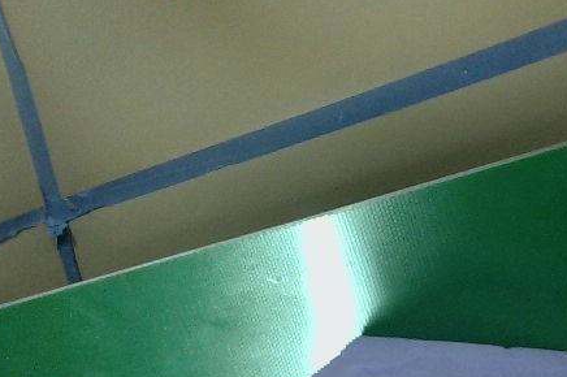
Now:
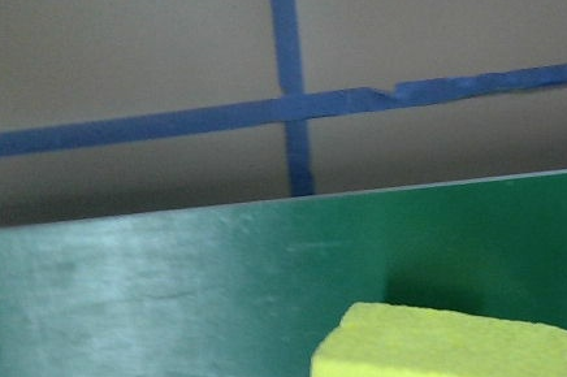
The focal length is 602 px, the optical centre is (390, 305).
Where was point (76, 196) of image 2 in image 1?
[369, 174]
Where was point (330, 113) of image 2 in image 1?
out of view
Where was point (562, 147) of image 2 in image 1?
out of view
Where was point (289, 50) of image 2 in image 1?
out of view
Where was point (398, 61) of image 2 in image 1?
out of view
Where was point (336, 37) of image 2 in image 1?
out of view
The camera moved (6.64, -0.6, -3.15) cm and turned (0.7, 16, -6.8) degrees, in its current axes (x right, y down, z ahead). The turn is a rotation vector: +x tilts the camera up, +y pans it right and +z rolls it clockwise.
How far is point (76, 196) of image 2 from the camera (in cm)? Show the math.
In image 1: (369, 174)
Lens distortion: small
Without the rotation = (369, 174) rotated by (-0.7, -16, 6.8) degrees = (212, 164)
Parallax in x = 212 - 76 = 136 px
Pixels from centre = 212 - 390 = -178 px
Depth = (focal length · move right - pixels from centre · move ahead) / parallax = (602 · 6.64 - (-178) · (-3.15)) / 136 = (3997.28 - 560.7) / 136 = 3436.58 / 136 = 25.3 cm
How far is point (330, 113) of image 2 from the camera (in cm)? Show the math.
In image 1: out of view, so can't triangulate
Estimated depth ≈ 24.3 cm
